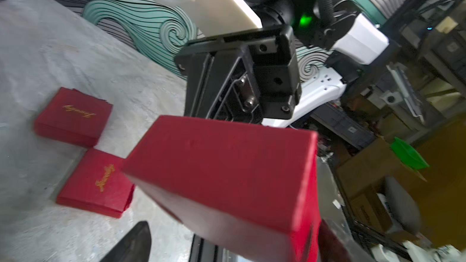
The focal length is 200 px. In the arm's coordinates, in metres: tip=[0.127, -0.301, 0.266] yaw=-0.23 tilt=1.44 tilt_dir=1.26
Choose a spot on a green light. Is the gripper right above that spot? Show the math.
Green light: pixel (306, 18)
Spot straight below the gripper: (234, 225)
Gap right in the picture ≈ 0.056 m
Gap up in the picture ≈ 0.210 m
Picture right, in the arm's axes = (cos(yaw), sin(yaw)) = (cos(-0.23), sin(-0.23)) = (0.974, -0.228)
Picture up, in the arm's axes = (-sin(yaw), cos(yaw)) = (0.228, 0.974)
Move = gap right × picture right + gap up × picture up = 0.056 × (0.974, -0.228) + 0.210 × (0.228, 0.974) = (0.102, 0.192) m
New position = tip + move = (0.127, -0.301) + (0.102, 0.192) = (0.229, -0.109) m
Length of the move = √(0.102² + 0.192²) = 0.217 m
Lined up (within 0.02 m)? 0.217 ≥ 0.02, so no
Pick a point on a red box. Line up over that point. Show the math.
Red box: pixel (72, 121)
Spot straight below the gripper: (234, 225)
Gap right in the picture ≈ -0.171 m
Gap up in the picture ≈ 0.208 m
Picture right, in the arm's axes = (cos(yaw), sin(yaw)) = (cos(-0.23), sin(-0.23)) = (0.974, -0.228)
Picture up, in the arm's axes = (-sin(yaw), cos(yaw)) = (0.228, 0.974)
Move = gap right × picture right + gap up × picture up = -0.171 × (0.974, -0.228) + 0.208 × (0.228, 0.974) = (-0.119, 0.242) m
New position = tip + move = (0.127, -0.301) + (-0.119, 0.242) = (0.008, -0.059) m
Length of the move = √((-0.119)² + 0.242²) = 0.270 m
Lined up before the move (within 0.02 m)? 0.270 ≥ 0.02, so no
